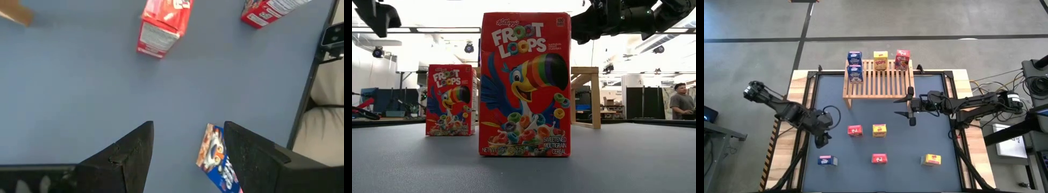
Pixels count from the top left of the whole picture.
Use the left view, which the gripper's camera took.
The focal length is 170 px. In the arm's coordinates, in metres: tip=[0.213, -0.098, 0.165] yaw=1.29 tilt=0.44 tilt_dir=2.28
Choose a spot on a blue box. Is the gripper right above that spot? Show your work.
Blue box: at (215, 157)
Spot straight below the gripper: (153, 111)
Gap right in the picture ~ 0.077 m
Gap up in the picture ~ -0.060 m
Picture right, in the arm's axes = (cos(yaw), sin(yaw)) = (cos(1.29), sin(1.29)) = (0.277, 0.961)
Picture up, in the arm's axes = (-sin(yaw), cos(yaw)) = (-0.961, 0.277)
Move = gap right * picture right + gap up * picture up = 0.077 * (0.277, 0.961) + (-0.060) * (-0.961, 0.277) = (0.079, 0.057) m
Target = tip + move = (0.213, -0.098) + (0.079, 0.057) = (0.292, -0.041) m
Length of the move = sqrt(0.079**2 + 0.057**2) = 0.097 m
Lined up (within 0.02 m)? 0.097 >= 0.02, so no
